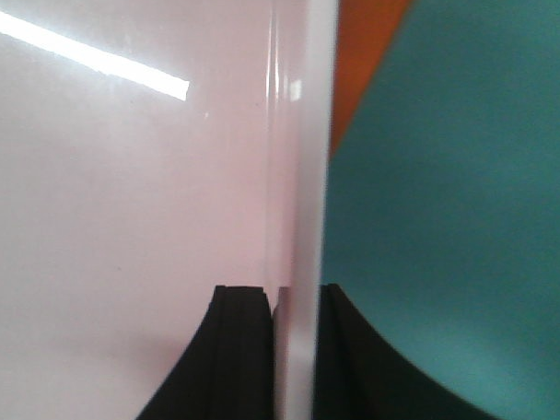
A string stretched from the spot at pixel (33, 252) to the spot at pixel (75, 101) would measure 6 cm.
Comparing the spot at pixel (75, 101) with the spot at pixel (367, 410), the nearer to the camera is the spot at pixel (367, 410).
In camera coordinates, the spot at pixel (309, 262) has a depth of 9 cm.
